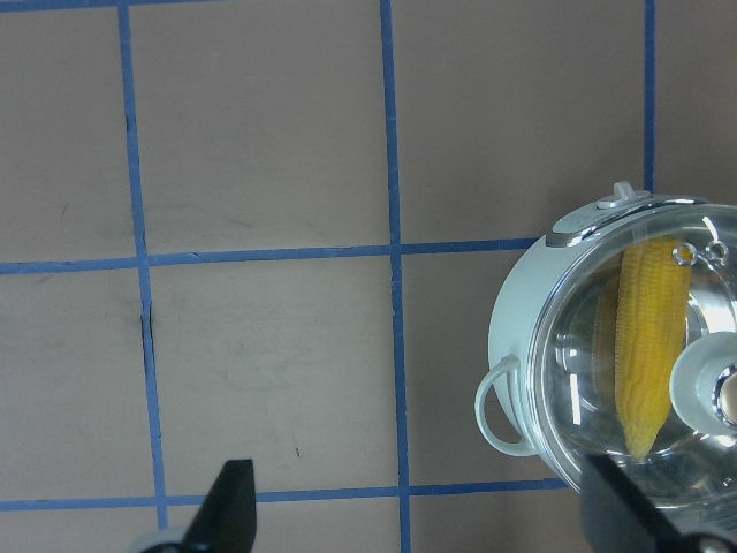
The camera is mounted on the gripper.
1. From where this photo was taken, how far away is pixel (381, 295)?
506 mm.
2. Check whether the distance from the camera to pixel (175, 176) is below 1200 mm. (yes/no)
Yes.
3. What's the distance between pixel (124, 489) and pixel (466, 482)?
336 mm.
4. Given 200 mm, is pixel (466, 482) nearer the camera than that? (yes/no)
No.
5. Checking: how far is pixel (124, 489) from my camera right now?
522 mm.
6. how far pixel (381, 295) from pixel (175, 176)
222 mm.
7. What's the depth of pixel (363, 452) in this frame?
519 mm.
